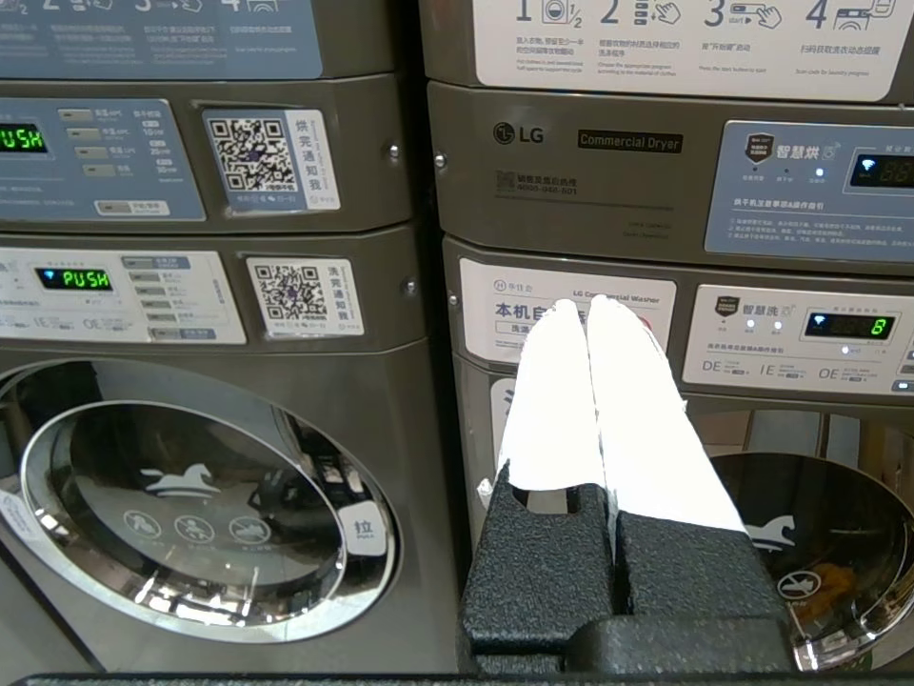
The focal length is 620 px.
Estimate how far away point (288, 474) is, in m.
0.76
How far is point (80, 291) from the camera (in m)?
0.60
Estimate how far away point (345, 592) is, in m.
0.88
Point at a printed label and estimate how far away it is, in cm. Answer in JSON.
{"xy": [800, 50], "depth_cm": 41.1}
